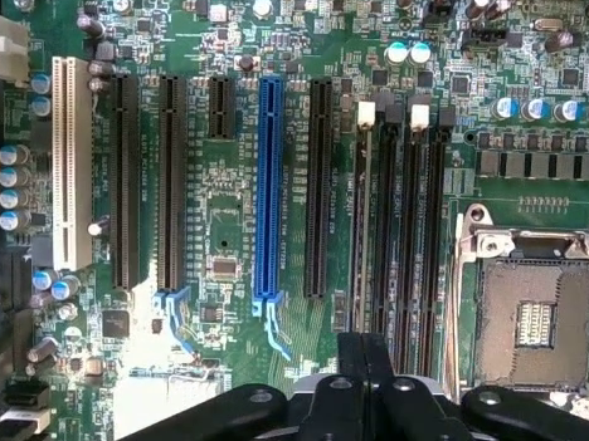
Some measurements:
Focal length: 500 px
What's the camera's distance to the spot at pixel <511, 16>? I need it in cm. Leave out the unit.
19.6
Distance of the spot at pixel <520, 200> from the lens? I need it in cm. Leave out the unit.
20.5
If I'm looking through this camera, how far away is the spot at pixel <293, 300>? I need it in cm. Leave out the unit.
21.8
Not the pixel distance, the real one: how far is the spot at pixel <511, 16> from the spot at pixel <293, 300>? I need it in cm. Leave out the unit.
15.1
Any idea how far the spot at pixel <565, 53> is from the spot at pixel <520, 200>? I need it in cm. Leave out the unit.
6.4
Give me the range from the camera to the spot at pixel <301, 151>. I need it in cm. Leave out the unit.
21.0
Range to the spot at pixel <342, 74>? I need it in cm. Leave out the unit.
20.4
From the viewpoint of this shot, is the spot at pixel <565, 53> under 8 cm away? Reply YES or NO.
NO
